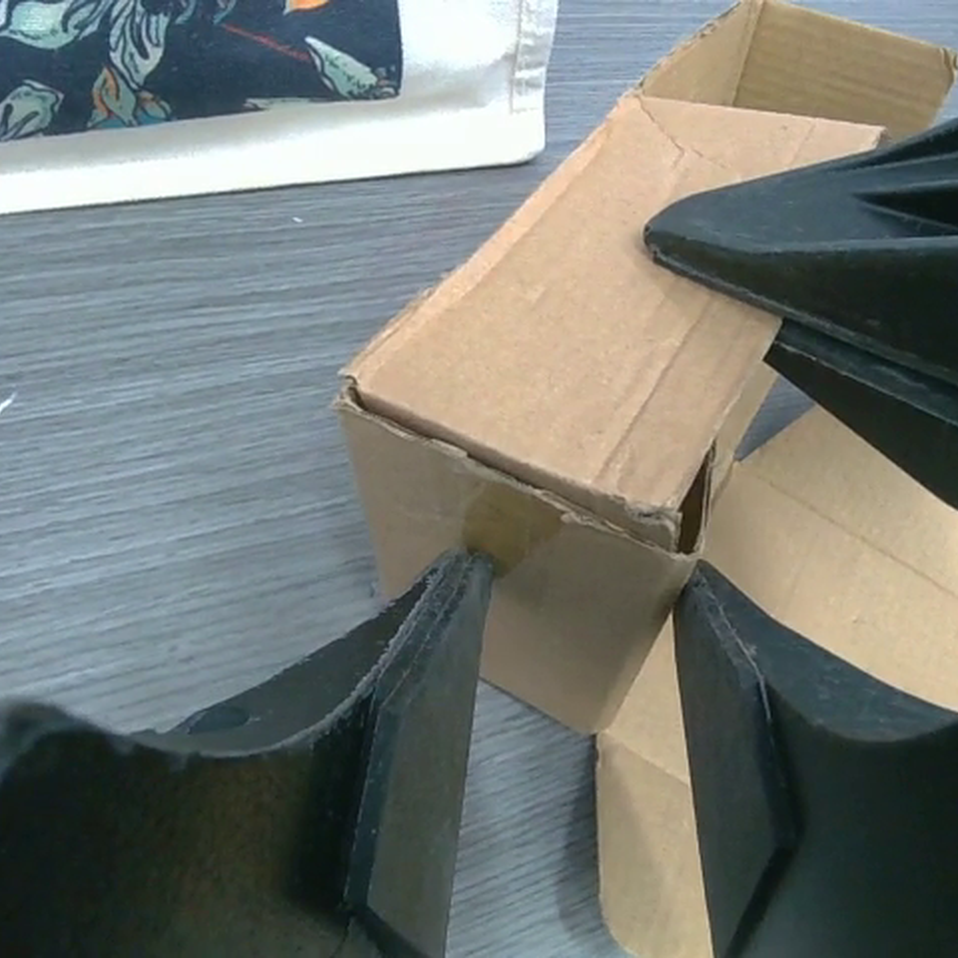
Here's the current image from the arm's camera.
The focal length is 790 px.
Question: Sweeping your eyes across from the left edge, would the bag at (88, 100) be seen before or after the midpoint?
Answer: Before

Question: If an object sitting exactly at the photo's centre swapped places with the bag at (88, 100), which way would that object move, right or left?
Answer: Left

